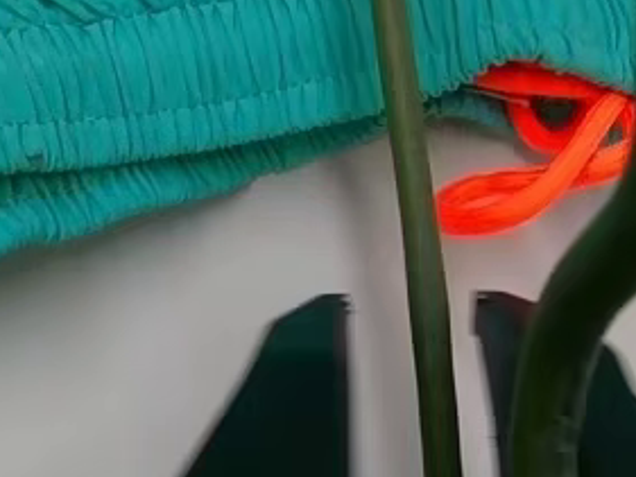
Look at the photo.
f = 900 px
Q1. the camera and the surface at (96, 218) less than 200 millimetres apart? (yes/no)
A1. Yes.

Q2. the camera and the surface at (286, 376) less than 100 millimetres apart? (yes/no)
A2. Yes.

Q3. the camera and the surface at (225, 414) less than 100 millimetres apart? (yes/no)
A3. Yes.

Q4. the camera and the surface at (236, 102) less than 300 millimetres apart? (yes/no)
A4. Yes.

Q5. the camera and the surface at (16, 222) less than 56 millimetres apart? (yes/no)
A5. No.

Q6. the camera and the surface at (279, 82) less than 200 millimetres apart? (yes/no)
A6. Yes.

